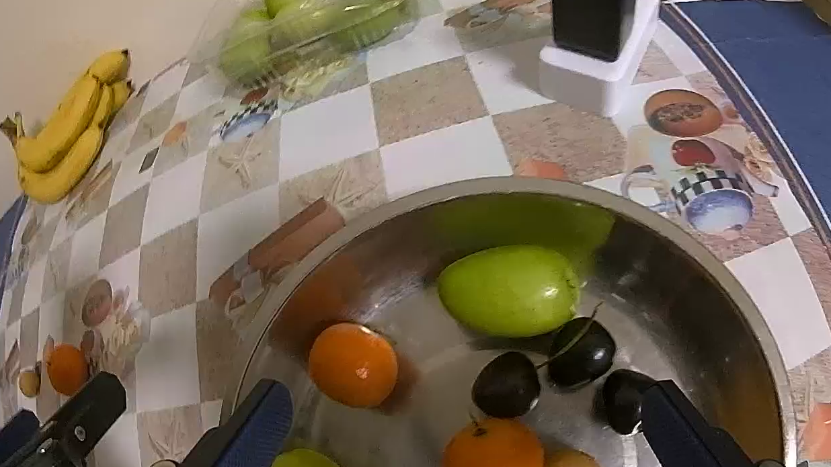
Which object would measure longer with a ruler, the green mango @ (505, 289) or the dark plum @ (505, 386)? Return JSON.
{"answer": "green mango"}
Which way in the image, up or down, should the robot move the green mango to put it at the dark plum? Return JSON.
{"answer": "down"}
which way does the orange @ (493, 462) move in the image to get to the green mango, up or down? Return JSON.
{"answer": "up"}
